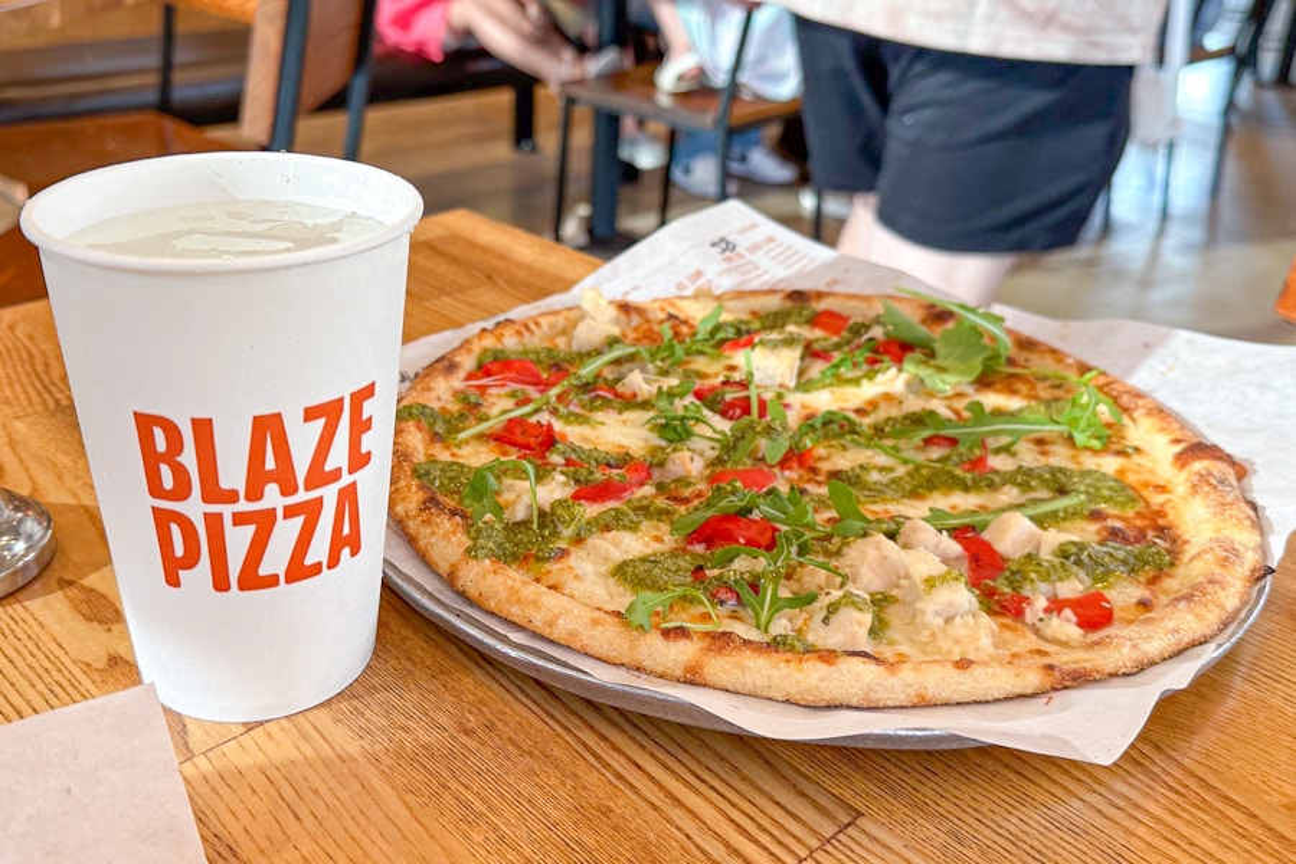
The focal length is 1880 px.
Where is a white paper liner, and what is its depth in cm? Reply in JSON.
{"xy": [1128, 352], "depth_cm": 76.5}
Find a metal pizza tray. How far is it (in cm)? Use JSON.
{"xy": [678, 706], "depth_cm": 49.0}
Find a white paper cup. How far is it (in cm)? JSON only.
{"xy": [238, 425], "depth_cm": 44.2}
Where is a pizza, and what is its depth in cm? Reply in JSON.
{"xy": [822, 498], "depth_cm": 61.2}
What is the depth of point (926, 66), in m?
0.954
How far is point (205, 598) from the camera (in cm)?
46.4
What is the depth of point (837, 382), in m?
0.715
